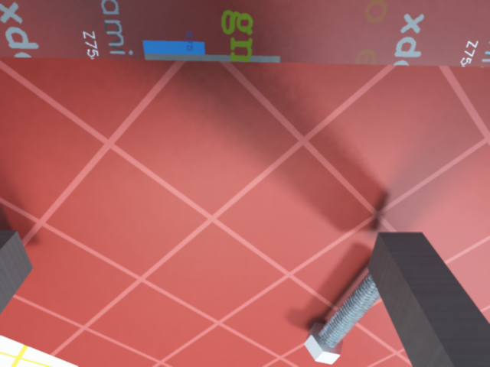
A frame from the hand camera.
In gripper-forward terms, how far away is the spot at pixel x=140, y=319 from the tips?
0.6 centimeters
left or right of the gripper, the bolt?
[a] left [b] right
b
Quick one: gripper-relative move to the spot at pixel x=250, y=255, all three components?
Right: 1.5 centimeters, down: 1.0 centimeters, forward: 0.7 centimeters
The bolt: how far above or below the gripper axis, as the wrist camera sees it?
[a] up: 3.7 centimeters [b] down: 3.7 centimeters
b
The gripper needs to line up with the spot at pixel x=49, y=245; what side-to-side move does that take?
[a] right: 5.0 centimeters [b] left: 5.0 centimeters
b
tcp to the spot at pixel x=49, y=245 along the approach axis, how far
0.5 centimeters
